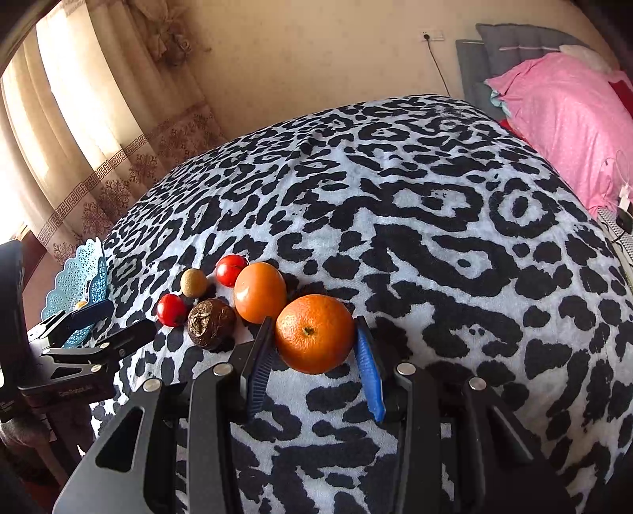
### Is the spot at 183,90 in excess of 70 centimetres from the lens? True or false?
true

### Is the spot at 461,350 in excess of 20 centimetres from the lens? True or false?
false

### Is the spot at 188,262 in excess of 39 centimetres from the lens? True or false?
false

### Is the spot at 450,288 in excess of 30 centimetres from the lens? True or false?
false

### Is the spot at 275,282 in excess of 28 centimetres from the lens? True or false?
false

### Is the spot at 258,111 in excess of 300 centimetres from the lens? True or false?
false

